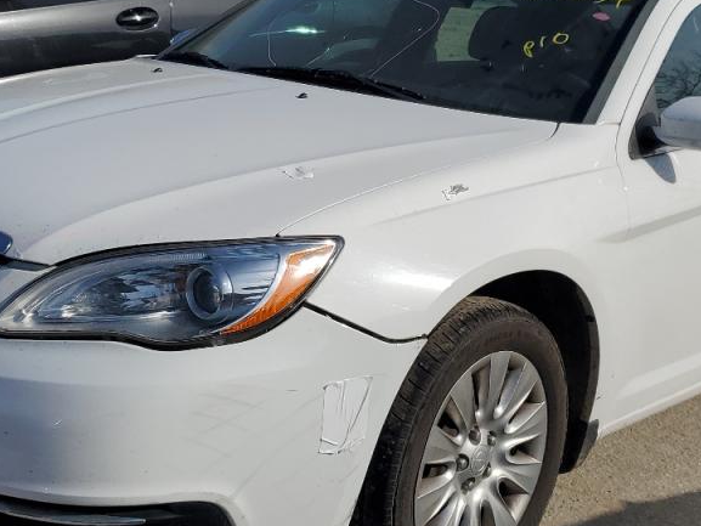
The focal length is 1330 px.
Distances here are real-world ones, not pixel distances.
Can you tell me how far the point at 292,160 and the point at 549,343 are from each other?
2.58ft

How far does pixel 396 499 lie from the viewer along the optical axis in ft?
9.59

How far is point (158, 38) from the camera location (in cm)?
641

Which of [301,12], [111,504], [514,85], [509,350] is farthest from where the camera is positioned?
[301,12]

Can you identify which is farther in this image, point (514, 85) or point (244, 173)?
point (514, 85)

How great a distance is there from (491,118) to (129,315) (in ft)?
4.28

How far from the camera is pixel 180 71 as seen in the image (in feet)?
13.7

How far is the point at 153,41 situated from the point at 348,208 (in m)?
3.77

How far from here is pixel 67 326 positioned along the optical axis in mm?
2653

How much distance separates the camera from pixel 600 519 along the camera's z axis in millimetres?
3879

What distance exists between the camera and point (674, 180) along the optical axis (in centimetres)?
370

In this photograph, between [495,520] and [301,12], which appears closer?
[495,520]

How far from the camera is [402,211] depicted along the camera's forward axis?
9.68 feet

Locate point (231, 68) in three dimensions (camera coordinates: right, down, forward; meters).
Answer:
(-0.37, -0.61, 4.19)

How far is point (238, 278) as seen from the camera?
106 inches

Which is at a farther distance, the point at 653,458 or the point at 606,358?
the point at 653,458

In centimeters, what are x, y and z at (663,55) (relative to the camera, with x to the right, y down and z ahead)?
(91, -60, 381)

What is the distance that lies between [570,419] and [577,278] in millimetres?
471

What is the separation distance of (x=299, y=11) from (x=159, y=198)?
5.76ft

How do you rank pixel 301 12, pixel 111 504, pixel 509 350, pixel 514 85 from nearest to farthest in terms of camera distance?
pixel 111 504 → pixel 509 350 → pixel 514 85 → pixel 301 12

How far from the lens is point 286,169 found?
3.03 meters

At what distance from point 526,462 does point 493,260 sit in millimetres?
588

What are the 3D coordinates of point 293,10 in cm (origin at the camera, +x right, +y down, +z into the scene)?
(-19, -85, 448)
